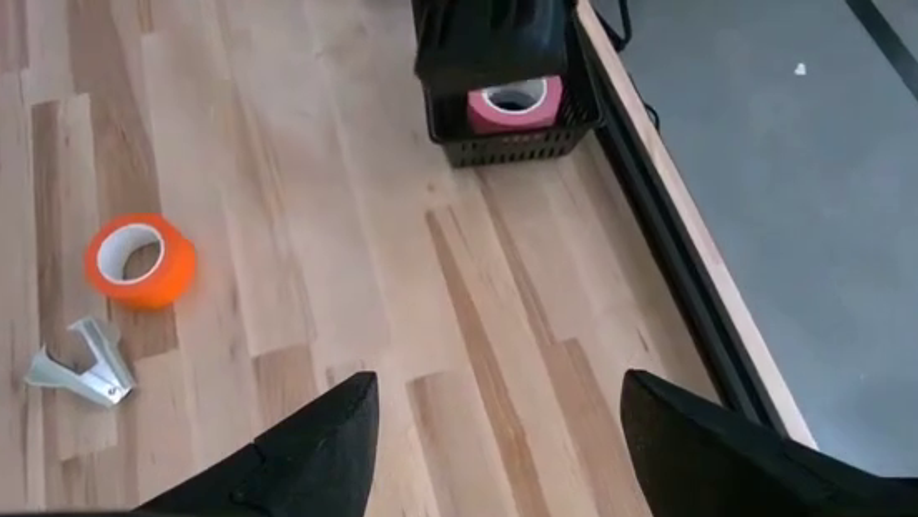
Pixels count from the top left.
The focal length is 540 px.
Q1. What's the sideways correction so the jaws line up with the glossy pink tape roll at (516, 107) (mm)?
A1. right 29 millimetres

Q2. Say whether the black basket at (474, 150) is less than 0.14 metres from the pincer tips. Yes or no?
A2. no

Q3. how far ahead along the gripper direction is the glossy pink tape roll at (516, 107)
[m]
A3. 0.286 metres

